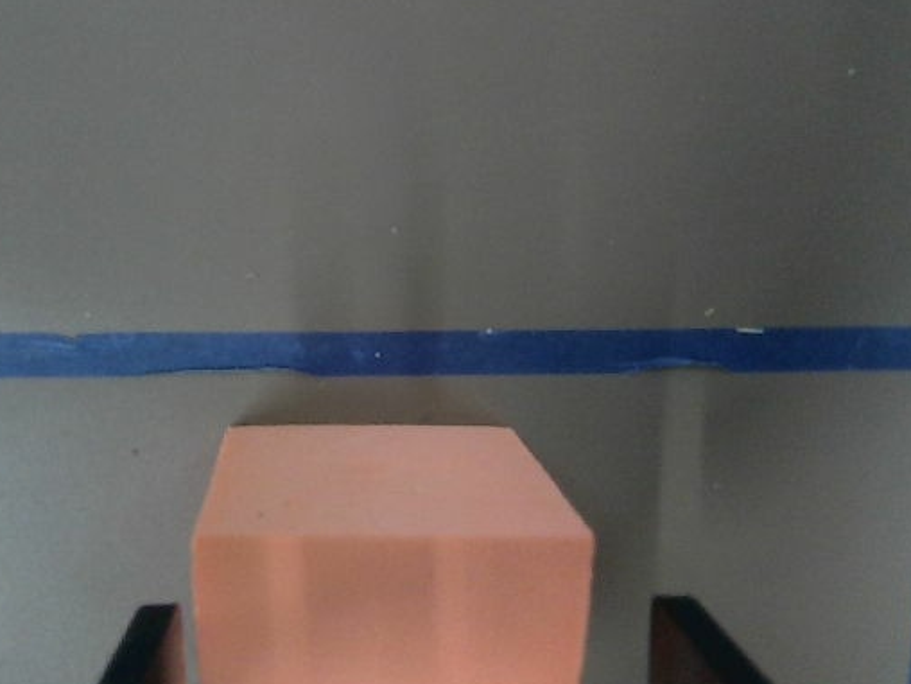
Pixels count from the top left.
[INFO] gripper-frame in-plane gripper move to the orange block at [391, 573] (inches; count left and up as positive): (0, 1)
